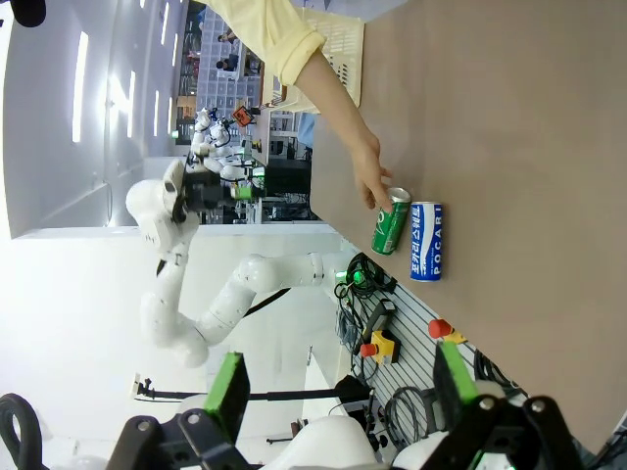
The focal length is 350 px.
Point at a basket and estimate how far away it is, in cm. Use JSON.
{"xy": [343, 49], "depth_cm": 80.9}
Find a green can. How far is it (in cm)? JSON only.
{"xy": [390, 222], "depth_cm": 68.3}
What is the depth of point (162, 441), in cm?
9.8
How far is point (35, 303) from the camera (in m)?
1.71
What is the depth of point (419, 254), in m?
0.58
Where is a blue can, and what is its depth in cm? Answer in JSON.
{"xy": [427, 214], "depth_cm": 56.2}
